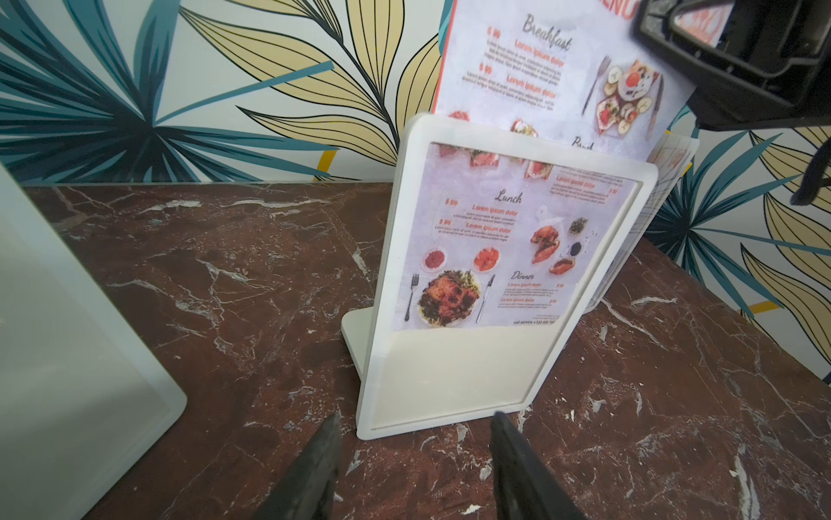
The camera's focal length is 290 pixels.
1. Along the line the hand is pointing, how far ahead of the fingertips does the racked SPECIAL MENU sheet at 512,224 lie in metres? Round it.
Around 0.10 meters to go.
2. Give me the in-plane correction for aiming the gripper at the racked SPECIAL MENU sheet at 512,224. Measure in metres. Round it.
About 0.06 meters right and 0.03 meters up.
